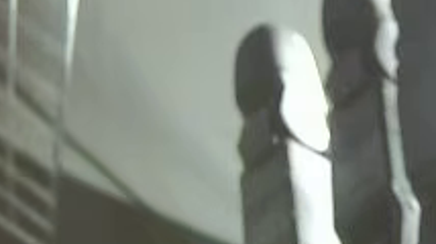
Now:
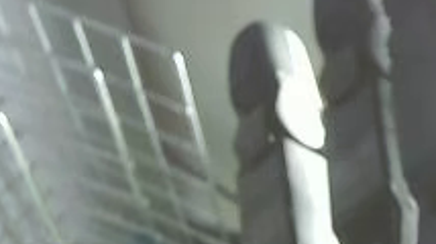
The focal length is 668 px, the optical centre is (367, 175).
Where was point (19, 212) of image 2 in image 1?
out of view
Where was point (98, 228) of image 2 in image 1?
out of view
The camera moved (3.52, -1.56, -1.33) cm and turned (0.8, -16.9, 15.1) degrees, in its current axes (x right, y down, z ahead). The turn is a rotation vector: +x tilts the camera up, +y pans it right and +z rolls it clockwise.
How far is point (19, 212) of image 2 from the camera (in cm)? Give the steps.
Same point in image 1: out of view, so can't triangulate
Estimated depth ≈ 47.5 cm
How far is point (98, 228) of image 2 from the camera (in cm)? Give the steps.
Same point in image 1: out of view, so can't triangulate
Estimated depth ≈ 55.6 cm
